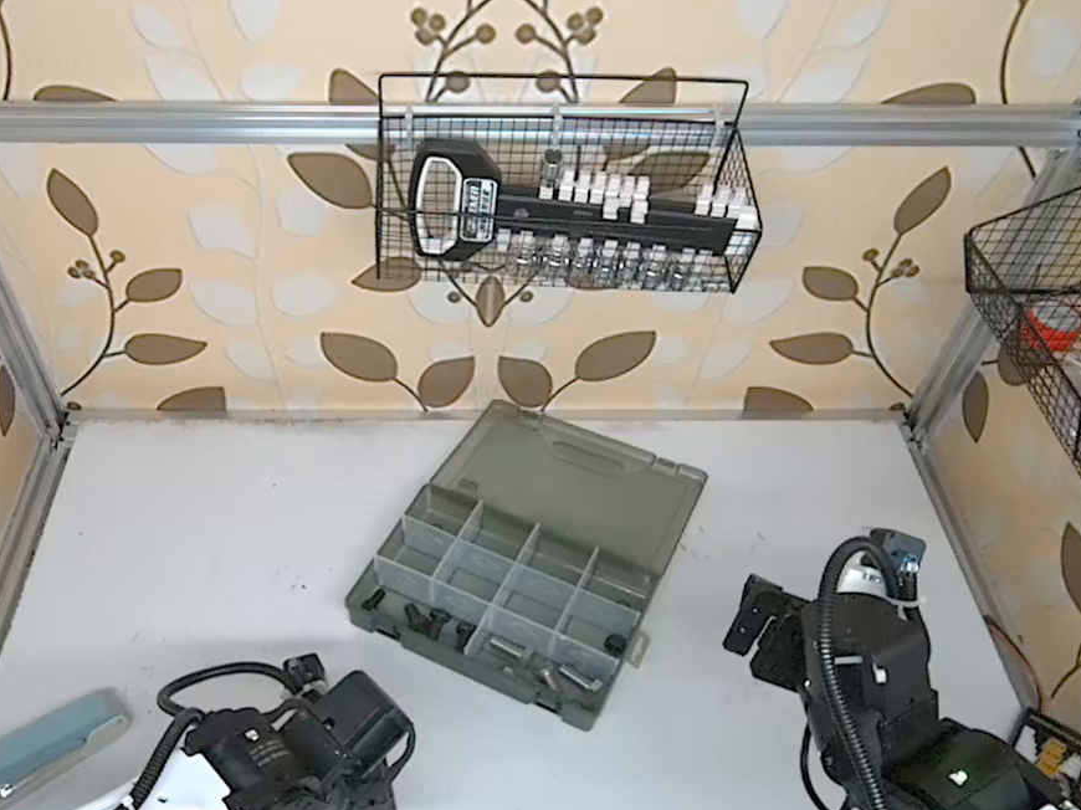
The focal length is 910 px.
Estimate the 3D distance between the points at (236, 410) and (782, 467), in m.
0.730
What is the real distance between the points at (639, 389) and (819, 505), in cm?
27.2
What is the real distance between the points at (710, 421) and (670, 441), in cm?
7.2
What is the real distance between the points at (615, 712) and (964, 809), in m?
0.449
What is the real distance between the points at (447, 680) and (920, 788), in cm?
52.1
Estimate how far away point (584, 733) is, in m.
0.939
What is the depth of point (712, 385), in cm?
122.5
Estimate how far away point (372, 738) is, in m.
0.640
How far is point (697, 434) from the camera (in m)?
1.213
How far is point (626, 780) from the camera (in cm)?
92.9
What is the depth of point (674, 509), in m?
1.119
